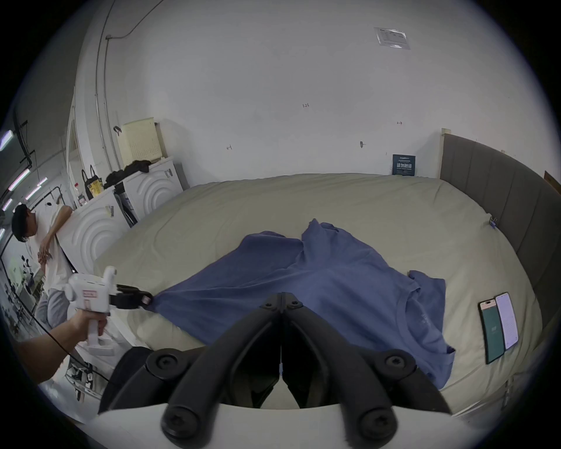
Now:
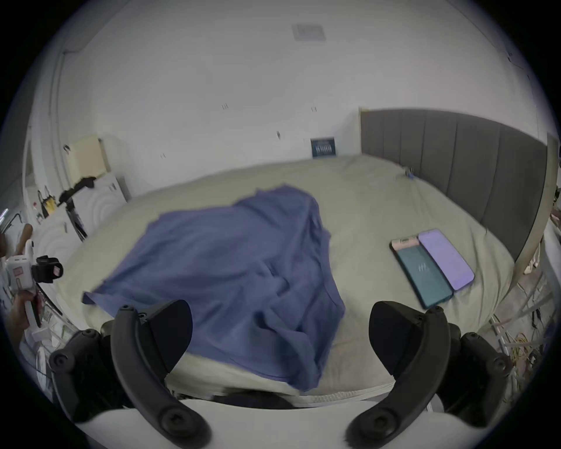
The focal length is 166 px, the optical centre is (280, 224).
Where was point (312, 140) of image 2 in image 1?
[394, 156]
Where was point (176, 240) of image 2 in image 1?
[276, 271]
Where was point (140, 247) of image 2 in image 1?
[219, 265]
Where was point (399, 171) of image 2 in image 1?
[484, 218]
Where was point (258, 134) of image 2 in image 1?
[339, 141]
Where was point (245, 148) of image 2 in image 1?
[324, 152]
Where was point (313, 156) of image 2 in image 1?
[393, 173]
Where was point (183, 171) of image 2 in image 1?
[251, 166]
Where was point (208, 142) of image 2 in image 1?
[283, 141]
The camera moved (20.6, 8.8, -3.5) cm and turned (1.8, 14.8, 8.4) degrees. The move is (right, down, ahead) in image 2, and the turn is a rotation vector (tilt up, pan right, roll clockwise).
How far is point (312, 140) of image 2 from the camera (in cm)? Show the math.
In image 1: (394, 156)
Lens distortion: too large to triangulate
Depth by eye ≈ 107.8 cm
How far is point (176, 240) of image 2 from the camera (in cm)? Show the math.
In image 1: (276, 271)
Lens distortion: too large to triangulate
Depth by eye ≈ 41.8 cm
